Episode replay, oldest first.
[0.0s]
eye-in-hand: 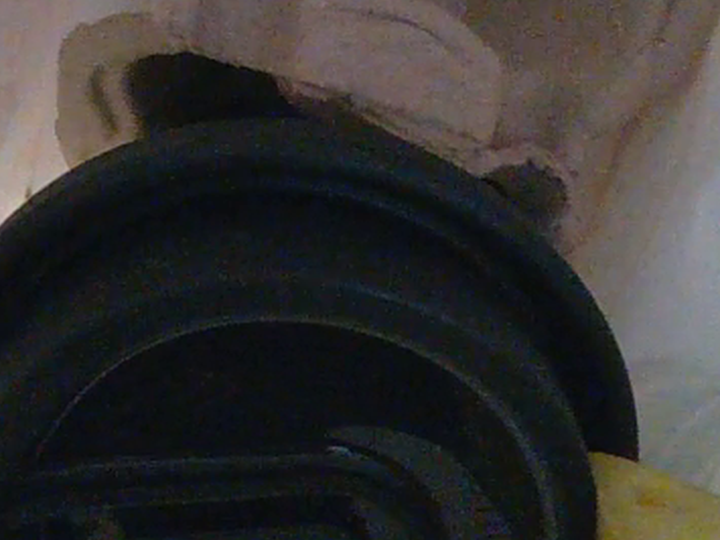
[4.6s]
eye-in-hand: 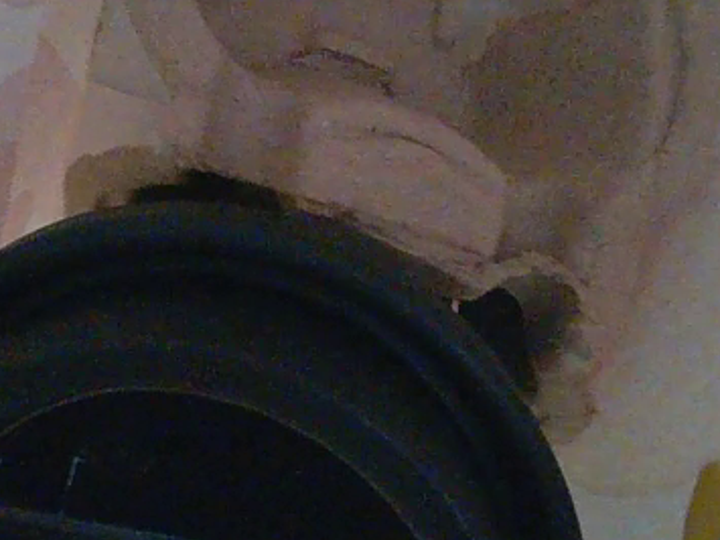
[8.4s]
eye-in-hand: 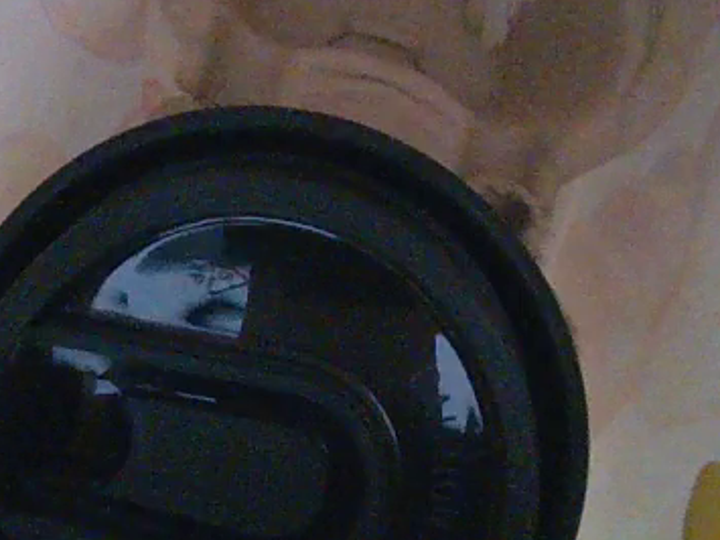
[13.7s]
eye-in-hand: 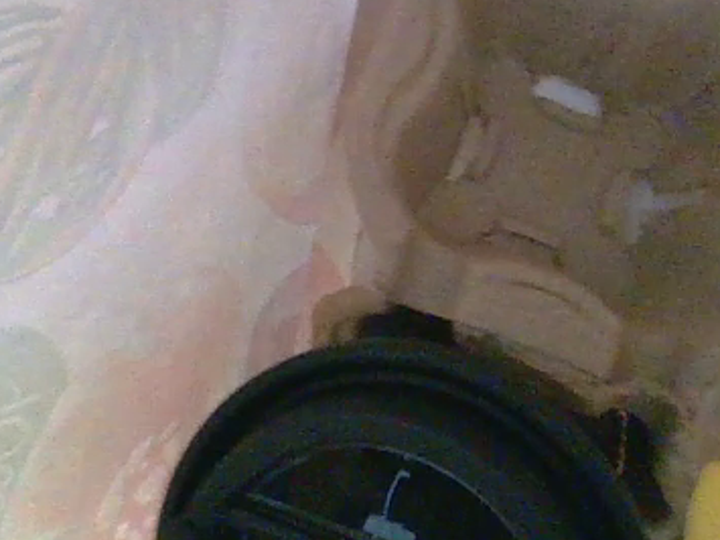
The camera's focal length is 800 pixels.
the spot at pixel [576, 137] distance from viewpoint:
9.2 in
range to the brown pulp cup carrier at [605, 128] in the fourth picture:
9.1 in
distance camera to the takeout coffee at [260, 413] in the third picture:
4.2 in
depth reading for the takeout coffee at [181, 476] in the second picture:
3.3 in
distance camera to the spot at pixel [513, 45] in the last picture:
9.1 in
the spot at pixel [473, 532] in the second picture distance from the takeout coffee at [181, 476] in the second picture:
1.2 in
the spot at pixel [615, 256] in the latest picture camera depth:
9.1 in
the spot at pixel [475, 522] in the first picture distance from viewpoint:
3.3 in
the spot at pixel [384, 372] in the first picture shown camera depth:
3.1 in
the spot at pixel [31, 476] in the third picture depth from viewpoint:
4.3 in
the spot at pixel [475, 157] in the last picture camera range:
9.4 in
